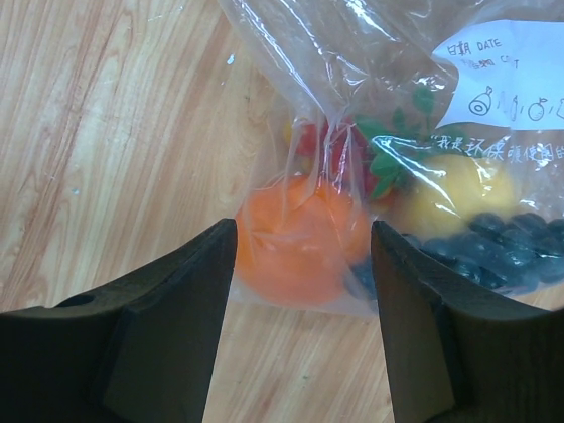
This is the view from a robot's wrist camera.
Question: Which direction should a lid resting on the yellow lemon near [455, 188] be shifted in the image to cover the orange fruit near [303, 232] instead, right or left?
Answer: left

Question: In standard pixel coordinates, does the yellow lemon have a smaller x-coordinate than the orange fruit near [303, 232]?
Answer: no

